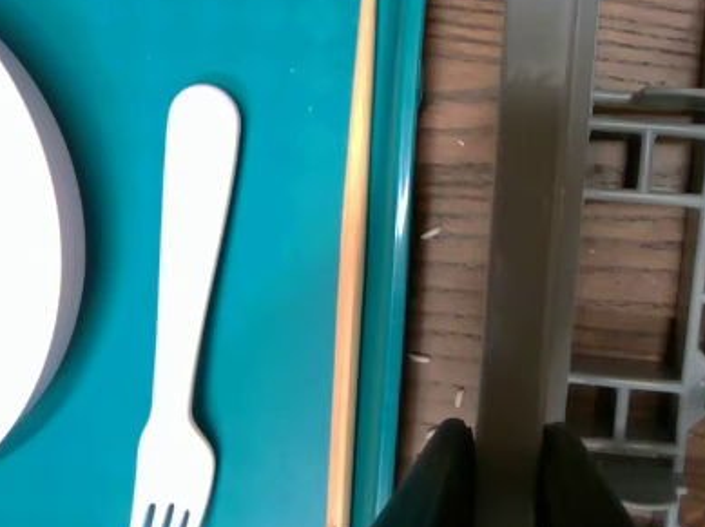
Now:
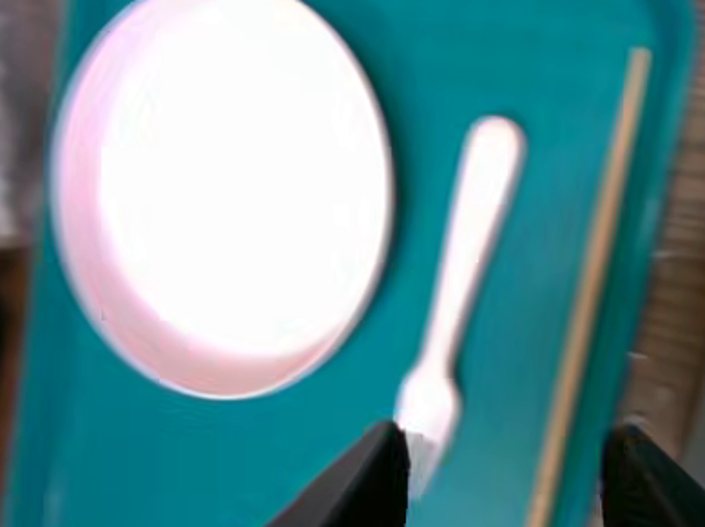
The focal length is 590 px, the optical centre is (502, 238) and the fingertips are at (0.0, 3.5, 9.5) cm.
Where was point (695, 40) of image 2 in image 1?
out of view
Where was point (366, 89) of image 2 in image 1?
[10, 65]
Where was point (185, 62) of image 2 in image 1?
out of view
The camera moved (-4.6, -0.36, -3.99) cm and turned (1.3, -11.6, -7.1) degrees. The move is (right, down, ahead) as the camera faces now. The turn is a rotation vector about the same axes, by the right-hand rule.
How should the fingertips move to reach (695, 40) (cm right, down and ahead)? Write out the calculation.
Match in image 1: out of view, so can't triangulate
Estimated depth ≈ 20.7 cm
Right of the camera = (x − centre x) × depth ÷ focal length = (695 − 502) × 20.7 ÷ 590 = 6.8 cm
Down from the camera = (y − centre y) × depth ÷ focal length = (40 − 238) × 20.7 ÷ 590 = -6.9 cm
Offset = (right, down, depth) − fingertips = (6.8, -6.9, 20.7) − (0.0, 3.5, 9.5) = (6.8, -10.4, 11.2) cm
If I closed now, would that point be between the fingertips? no
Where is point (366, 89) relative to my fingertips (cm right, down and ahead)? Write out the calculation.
Match in image 1: (10, 65)
Lens distortion: small
With the camera's turn undone = (10, 65) rotated by (-1.3, 11.6, 7.1) degrees = (207, 55)
Shift in x = 207 − 366 = -159 px
Pixels from centre = 207 − 502 = -295 px
Depth = (focal length × move right − pixels from centre × move ahead) ÷ shift = (590 × (-4.6) − (-295) × (-3.99)) ÷ (-159) = (-2714 − 1177.05) ÷ (-159) = -3891.05 ÷ (-159) = 24.5 cm
Right of the camera = (x − centre x) × depth ÷ focal length = (366 − 502) × 24.5 ÷ 590 = -5.6 cm
Down from the camera = (y − centre y) × depth ÷ focal length = (89 − 238) × 24.5 ÷ 590 = -6.2 cm
Offset = (right, down, depth) − fingertips = (-5.6, -6.2, 24.5) − (0.0, 3.5, 9.5) = (-5.6, -9.7, 15.0) cm
If I closed now, would that point be between the fingertips? no
